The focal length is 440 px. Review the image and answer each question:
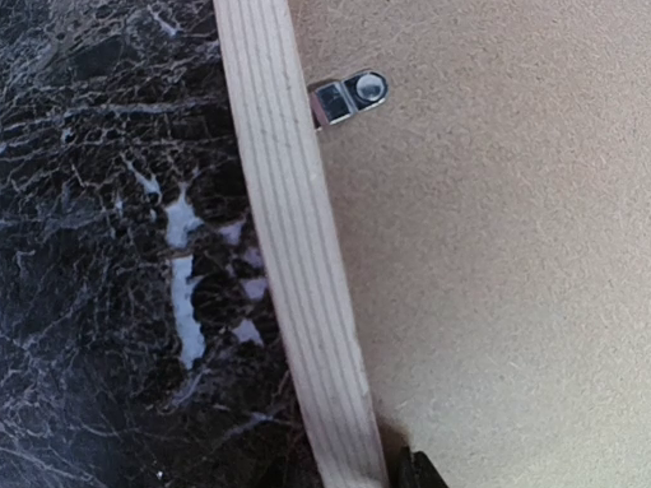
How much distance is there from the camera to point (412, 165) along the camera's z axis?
95 millimetres

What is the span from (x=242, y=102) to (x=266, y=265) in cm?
3.5

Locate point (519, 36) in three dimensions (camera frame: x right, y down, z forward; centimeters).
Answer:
(5.0, -5.4, 9.7)

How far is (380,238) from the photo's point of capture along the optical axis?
0.095 metres

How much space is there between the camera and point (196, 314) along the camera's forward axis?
0.096 meters

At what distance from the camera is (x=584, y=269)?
0.338 feet

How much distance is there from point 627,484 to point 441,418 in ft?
0.293

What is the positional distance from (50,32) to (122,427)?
99mm

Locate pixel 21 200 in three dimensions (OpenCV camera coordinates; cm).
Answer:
(-7.3, -1.0, 8.7)

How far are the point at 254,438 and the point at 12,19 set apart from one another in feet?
0.407

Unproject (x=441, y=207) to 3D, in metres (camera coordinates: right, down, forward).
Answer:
(0.026, -0.008, 0.097)

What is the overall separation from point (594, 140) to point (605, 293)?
0.043m

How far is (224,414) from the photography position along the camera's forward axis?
9.8 centimetres

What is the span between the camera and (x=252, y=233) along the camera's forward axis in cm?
9.7

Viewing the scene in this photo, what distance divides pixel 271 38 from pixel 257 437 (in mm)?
93

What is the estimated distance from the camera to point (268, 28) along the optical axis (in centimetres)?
8.6

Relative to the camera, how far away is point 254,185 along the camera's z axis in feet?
0.294

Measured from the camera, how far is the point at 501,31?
9.6 cm
